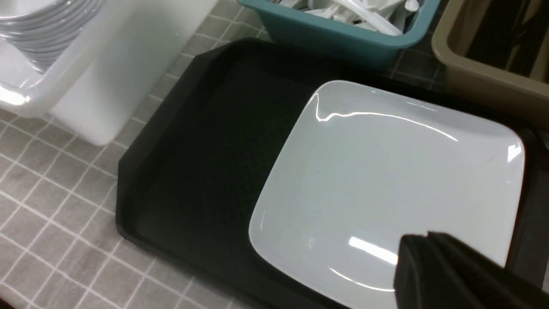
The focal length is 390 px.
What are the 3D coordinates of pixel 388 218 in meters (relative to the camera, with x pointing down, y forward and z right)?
(0.059, 0.408, 0.111)

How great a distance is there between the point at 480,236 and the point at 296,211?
186 mm

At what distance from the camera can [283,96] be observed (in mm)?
495

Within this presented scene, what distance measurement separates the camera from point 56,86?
36.0 cm

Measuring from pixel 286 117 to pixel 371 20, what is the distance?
151mm

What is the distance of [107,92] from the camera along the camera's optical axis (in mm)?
446

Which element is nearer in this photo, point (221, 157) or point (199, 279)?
point (199, 279)

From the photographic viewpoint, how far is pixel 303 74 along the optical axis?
508 millimetres

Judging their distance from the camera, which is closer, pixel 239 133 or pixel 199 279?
pixel 199 279

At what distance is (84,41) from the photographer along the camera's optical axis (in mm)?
370

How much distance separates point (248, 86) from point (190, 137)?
10.0 cm

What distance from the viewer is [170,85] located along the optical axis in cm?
52.5

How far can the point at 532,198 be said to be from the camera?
15.48 inches

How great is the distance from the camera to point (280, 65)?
0.518 meters

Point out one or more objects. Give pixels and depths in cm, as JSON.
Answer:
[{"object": "plate", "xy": [385, 180], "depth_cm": 42.6}]

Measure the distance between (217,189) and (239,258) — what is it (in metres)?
0.085

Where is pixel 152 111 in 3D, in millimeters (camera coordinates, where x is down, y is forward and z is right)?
(-65, 507, -169)
